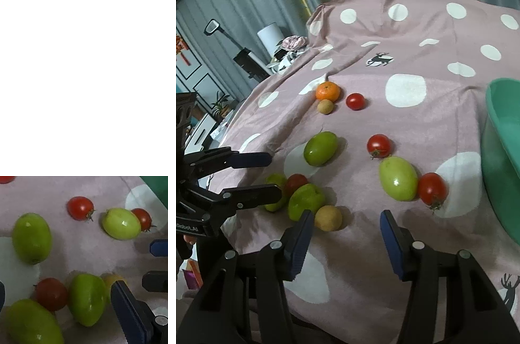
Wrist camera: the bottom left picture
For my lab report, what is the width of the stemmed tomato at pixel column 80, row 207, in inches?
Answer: It's about 1.3 inches across.
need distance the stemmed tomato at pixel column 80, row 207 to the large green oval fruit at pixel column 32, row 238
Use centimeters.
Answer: Close to 7.5 centimeters.
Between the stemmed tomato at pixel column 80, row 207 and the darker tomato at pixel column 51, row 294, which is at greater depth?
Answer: Probably the stemmed tomato.
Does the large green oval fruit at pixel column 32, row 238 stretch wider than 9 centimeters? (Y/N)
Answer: N
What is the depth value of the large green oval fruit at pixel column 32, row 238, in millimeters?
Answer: Roughly 158 millimeters from the viewpoint.
